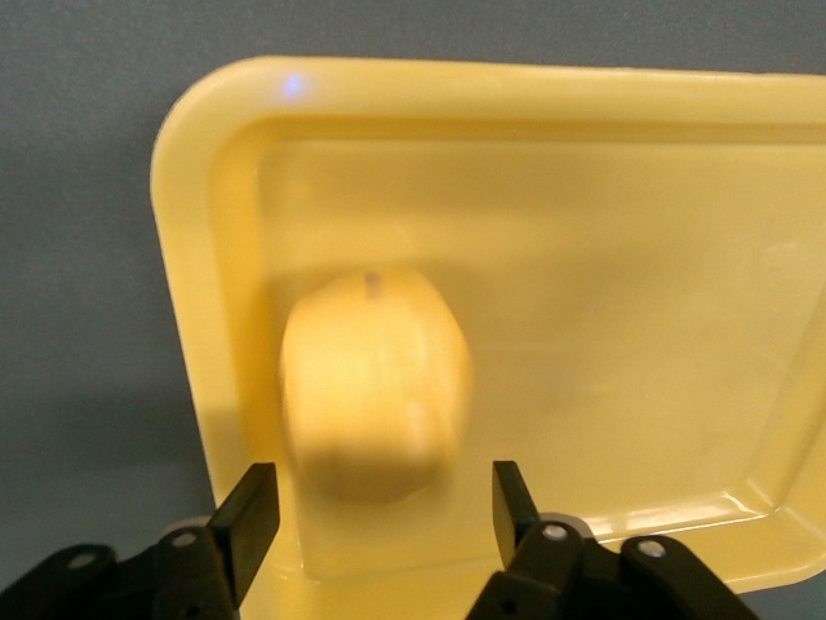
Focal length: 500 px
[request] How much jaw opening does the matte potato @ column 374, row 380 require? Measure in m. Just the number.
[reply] 0.061
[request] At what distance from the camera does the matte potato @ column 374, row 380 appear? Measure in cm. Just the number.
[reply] 15.5
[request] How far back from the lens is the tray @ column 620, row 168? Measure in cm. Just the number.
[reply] 18.0
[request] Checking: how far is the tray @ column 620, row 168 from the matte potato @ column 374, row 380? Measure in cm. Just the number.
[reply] 11.6
